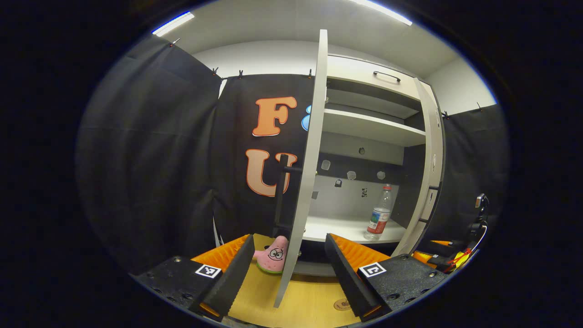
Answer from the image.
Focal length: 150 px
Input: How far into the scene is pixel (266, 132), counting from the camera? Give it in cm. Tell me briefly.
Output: Close to 88.7 cm.
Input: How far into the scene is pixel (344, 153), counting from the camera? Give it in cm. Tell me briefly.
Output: Close to 69.7 cm.
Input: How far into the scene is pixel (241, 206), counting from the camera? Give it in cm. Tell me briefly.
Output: Close to 93.8 cm.
